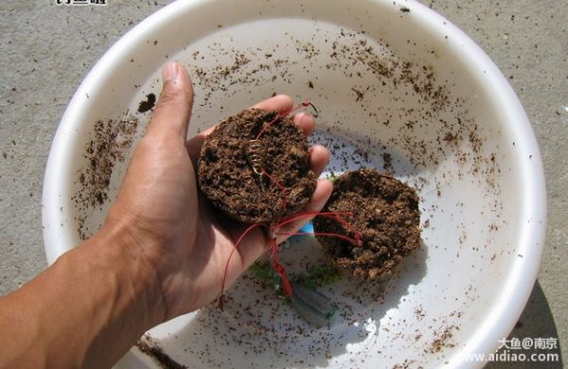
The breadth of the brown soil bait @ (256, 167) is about 7.9 centimeters.
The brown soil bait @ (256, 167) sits 58.4 centimeters from the camera.
